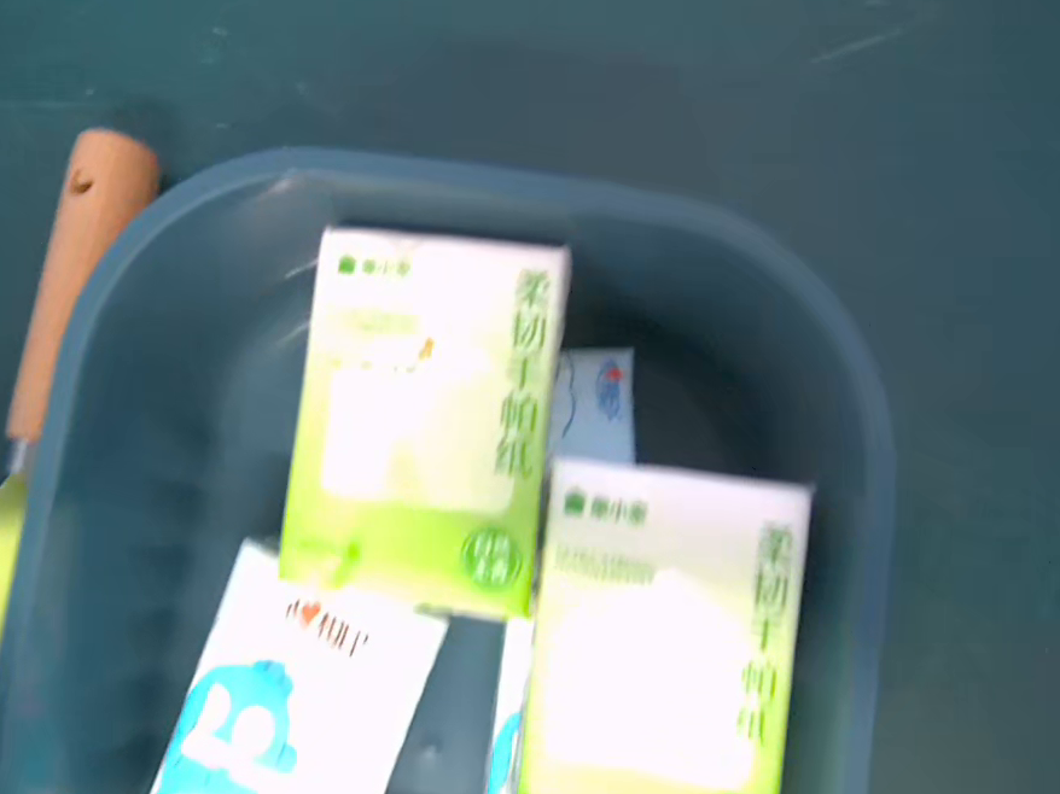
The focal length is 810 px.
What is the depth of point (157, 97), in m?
0.237
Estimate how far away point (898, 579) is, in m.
0.212
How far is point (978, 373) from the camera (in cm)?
21.4
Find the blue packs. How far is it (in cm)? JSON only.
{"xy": [289, 727], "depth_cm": 19.0}
